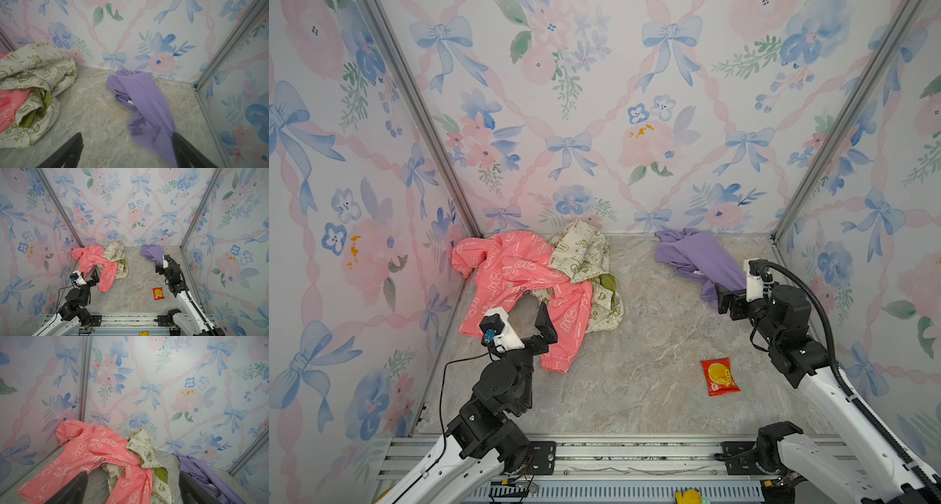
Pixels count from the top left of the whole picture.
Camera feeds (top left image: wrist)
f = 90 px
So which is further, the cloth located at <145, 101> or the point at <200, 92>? the point at <200, 92>
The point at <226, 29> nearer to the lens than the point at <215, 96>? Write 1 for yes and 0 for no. 1
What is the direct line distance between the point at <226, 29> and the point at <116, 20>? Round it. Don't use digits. forty-five centimetres
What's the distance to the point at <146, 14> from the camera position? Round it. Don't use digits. thirty-nine centimetres
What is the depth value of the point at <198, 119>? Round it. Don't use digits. thirty-eight centimetres
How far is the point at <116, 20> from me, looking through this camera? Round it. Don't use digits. forty-three centimetres
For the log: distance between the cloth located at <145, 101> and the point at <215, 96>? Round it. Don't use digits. thirty-five centimetres
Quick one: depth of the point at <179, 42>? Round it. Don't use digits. forty-four centimetres
